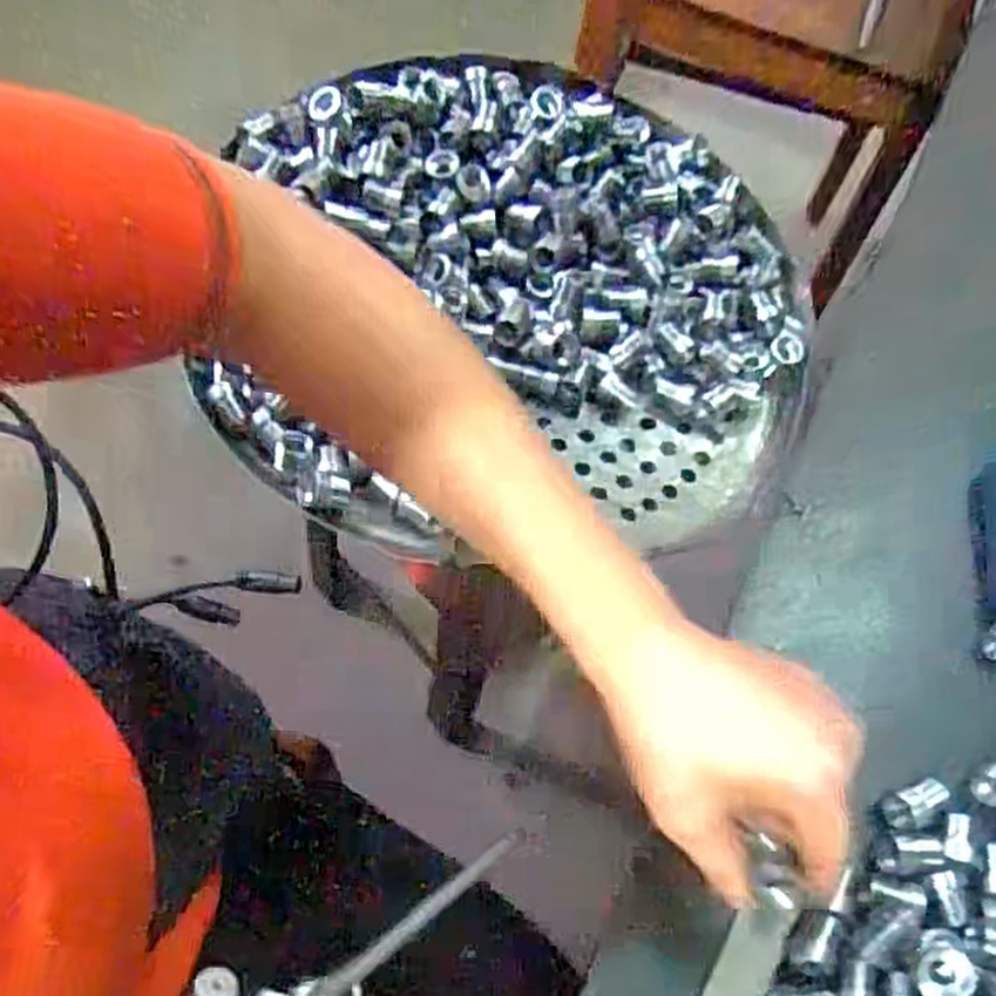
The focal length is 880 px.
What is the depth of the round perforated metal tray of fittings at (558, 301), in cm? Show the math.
Endpoints: (188, 364), (811, 360)
Physical span ~ 38.7 cm
Span in the image = sqrt((811 - 188)**2 + (364 - 360)**2) = 623 px
Distance from the camera = focal length * physical span / span in the image = 880 * 38.7 / 623 = 54.7 cm
